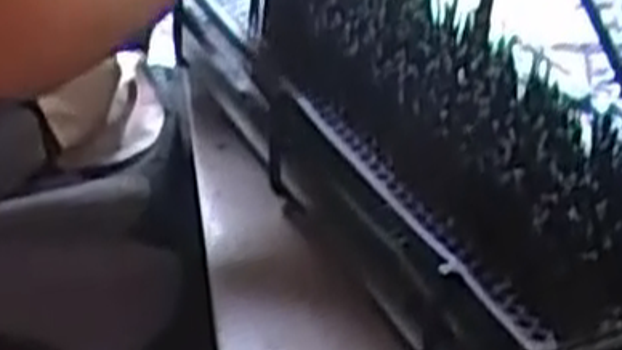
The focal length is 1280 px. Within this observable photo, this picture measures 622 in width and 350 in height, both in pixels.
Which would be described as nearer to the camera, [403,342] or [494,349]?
[494,349]

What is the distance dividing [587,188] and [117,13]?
0.479m

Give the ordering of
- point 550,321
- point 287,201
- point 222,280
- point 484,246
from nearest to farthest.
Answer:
point 550,321 → point 484,246 → point 222,280 → point 287,201

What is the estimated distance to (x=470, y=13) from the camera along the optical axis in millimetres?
853

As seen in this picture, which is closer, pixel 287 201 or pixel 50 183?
pixel 287 201

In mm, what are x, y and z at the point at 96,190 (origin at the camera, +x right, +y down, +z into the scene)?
(-156, 11, 930)

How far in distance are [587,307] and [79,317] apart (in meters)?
0.465

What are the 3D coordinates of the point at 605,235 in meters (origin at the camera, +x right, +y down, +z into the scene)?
(0.138, 0.028, 0.603)

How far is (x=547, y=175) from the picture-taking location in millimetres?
652

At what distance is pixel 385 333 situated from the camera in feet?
2.373

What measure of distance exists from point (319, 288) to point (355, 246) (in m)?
0.034

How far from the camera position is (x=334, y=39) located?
0.816m

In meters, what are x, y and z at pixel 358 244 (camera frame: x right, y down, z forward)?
(0.028, 0.041, 0.755)

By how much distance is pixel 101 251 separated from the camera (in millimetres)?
910

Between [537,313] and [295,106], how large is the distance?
0.294 meters

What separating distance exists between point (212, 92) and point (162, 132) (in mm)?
88

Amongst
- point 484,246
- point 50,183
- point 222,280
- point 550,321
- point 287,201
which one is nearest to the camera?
point 550,321

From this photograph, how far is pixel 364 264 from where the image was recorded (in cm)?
74.4

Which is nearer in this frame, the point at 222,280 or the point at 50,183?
the point at 222,280

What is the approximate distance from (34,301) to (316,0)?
0.304m

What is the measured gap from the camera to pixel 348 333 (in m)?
0.726

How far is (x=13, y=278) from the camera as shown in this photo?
912 mm

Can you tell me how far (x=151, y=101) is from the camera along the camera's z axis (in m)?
1.100
